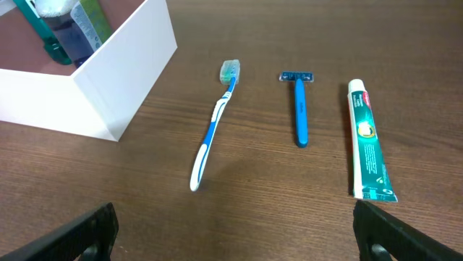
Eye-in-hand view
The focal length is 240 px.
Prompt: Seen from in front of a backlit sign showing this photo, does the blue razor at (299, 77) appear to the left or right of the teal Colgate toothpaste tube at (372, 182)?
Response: left

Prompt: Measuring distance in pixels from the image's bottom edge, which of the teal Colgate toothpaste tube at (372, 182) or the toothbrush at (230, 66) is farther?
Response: the toothbrush

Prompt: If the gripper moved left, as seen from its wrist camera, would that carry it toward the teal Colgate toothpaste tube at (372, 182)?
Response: no

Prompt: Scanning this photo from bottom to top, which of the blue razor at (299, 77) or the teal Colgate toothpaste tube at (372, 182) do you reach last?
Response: the blue razor

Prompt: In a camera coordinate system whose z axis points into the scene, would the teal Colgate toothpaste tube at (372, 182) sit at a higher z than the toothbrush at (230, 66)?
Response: no

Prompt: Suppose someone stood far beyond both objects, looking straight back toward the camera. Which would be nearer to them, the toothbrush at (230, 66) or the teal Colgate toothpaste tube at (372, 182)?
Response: the toothbrush

